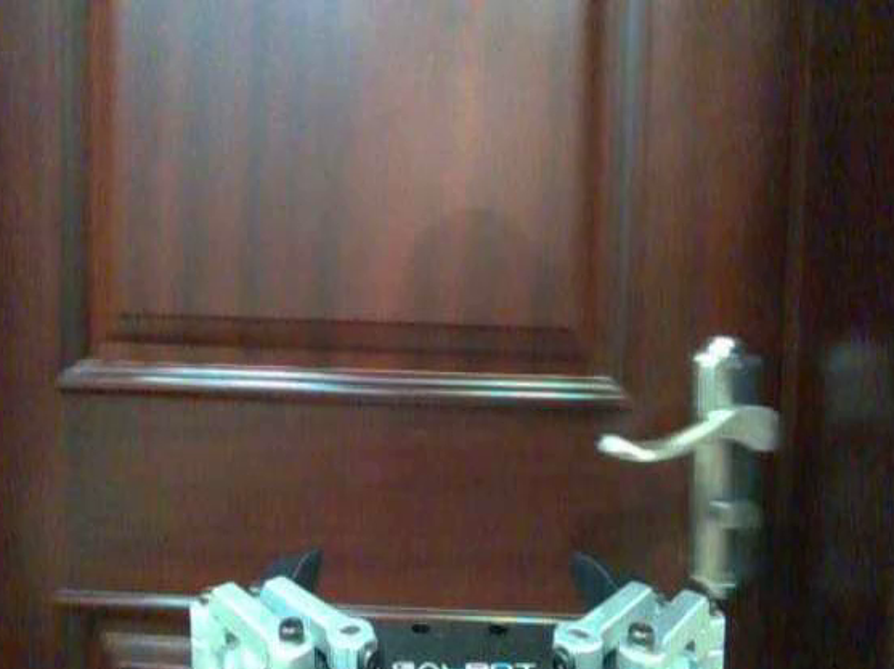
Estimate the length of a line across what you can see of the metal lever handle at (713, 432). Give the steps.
Physical size: about 12.3 cm
Edge pixels: (597, 443), (778, 426)
Apparent size = sqrt((778 - 597)^2 + (443 - 426)^2) = 182 px
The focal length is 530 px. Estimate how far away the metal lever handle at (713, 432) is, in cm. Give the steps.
Depth = focal length * physical size / apparent size = 530 * 12.3 / 182 = 35.8 cm
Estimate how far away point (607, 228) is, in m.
0.408
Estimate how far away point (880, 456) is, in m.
0.324
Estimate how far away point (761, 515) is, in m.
0.399
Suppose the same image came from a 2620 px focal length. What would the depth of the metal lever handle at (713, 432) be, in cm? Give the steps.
Depth = focal length * physical size / apparent size = 2620 * 12.3 / 182 = 177.1 cm
